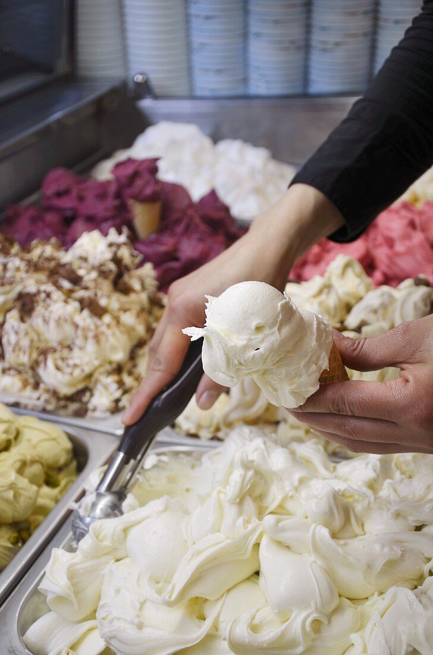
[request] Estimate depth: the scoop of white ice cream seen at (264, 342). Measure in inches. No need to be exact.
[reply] 21 inches
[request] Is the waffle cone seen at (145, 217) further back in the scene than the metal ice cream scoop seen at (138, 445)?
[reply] yes
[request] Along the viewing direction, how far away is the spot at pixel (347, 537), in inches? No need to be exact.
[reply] 24 inches
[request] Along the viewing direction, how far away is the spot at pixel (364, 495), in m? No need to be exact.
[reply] 0.63 metres
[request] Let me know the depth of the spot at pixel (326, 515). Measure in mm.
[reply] 605 millimetres
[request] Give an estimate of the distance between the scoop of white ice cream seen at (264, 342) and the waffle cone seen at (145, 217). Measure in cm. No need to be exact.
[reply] 48 centimetres
